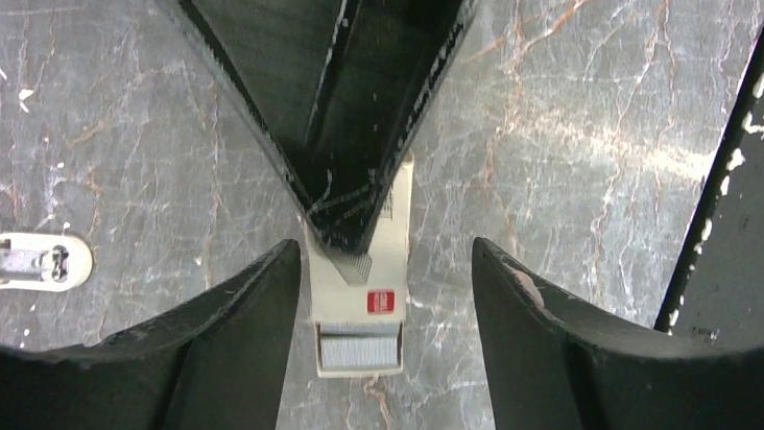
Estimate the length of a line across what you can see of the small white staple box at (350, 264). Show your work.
Real size ≈ 3.0 cm
Opposite edges: (308, 262), (406, 267)
Size in pixels = √((406 - 308)² + (267 - 262)²) = 98 px
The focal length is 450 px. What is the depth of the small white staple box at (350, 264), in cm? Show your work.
Depth = focal length · real size / size in pixels = 450 · 3.0 / 98 = 13.8 cm
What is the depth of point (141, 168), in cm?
22.6
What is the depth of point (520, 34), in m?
0.205
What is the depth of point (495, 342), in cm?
11.2
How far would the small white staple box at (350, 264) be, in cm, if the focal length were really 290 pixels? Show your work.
Depth = focal length · real size / size in pixels = 290 · 3.0 / 98 = 8.9 cm
